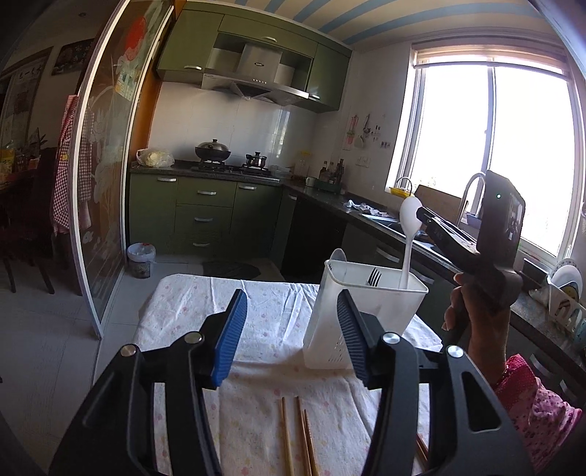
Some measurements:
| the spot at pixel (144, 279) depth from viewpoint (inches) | 56.0 |
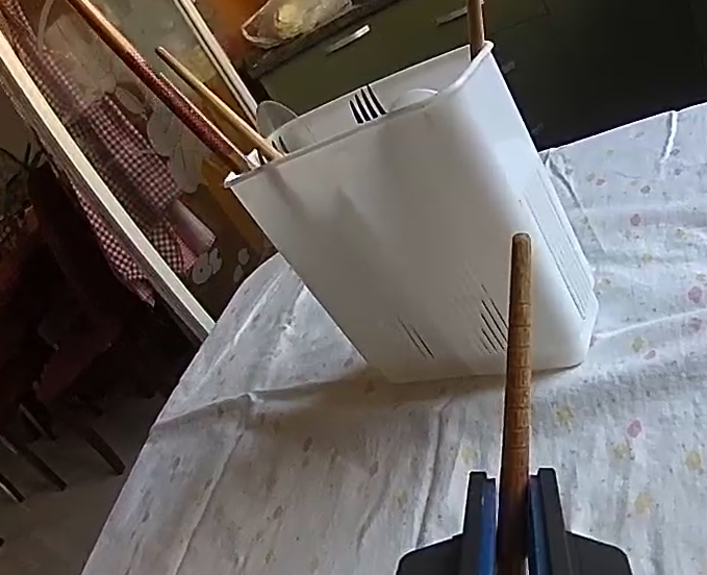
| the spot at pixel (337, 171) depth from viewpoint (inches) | 11.1 |
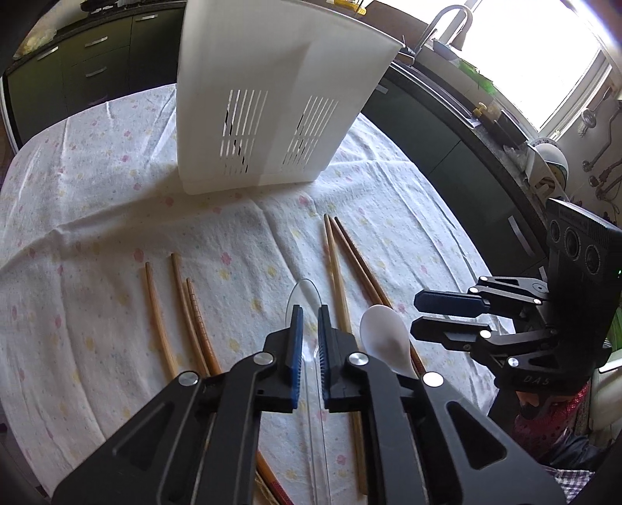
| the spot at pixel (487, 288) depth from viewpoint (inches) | 5.9 |
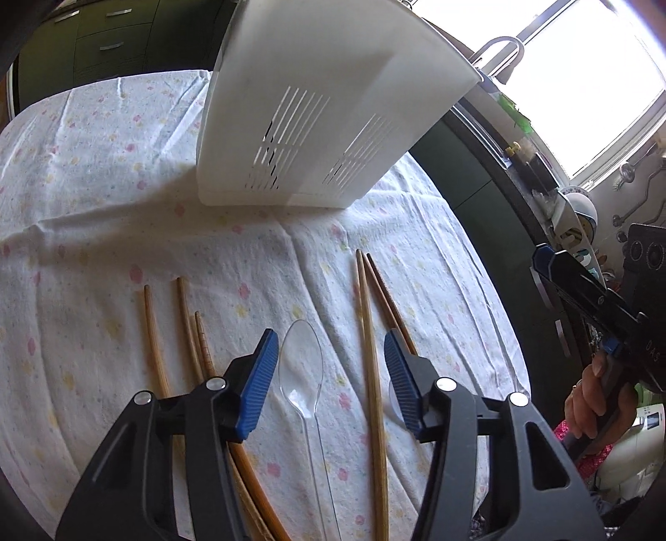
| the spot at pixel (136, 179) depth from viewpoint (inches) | 5.2 |
